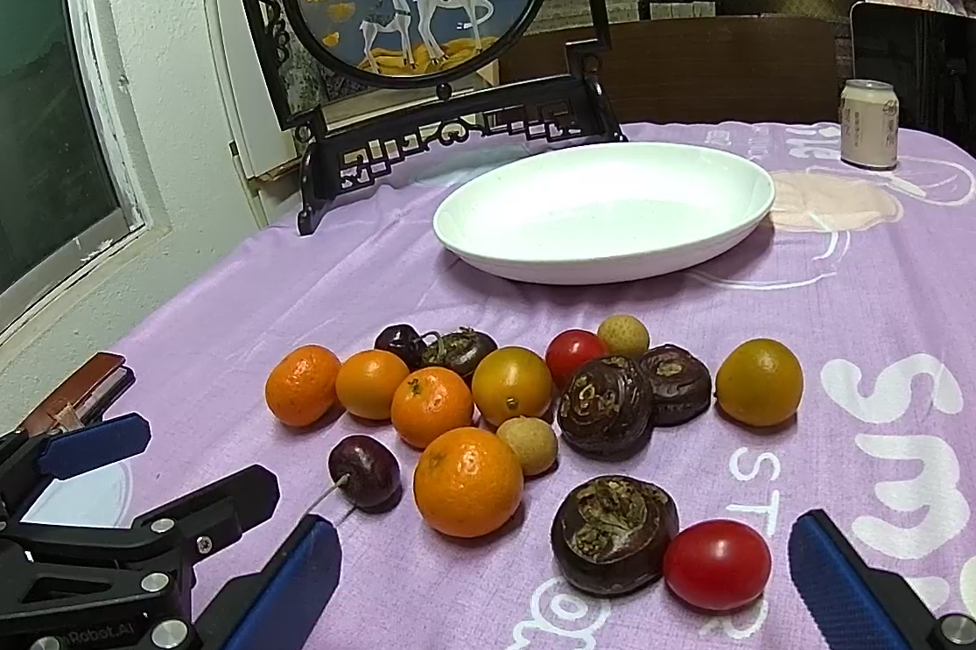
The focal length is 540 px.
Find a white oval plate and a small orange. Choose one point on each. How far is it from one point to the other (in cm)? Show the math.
White oval plate: pixel (641, 209), depth ≈ 42.1 cm
Small orange: pixel (466, 473), depth ≈ 18.0 cm
Offset across the image ≈ 18.7 cm
Depth offset = 42.1 − 18.0 = 24.1 cm
Distance = √(offset across the image² + depth offset²) = √(18.7² + 24.1²) = 30.5 cm
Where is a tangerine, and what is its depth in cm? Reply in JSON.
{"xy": [300, 390], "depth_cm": 24.7}
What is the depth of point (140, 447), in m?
0.186
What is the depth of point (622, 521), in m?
0.165
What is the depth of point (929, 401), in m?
0.207
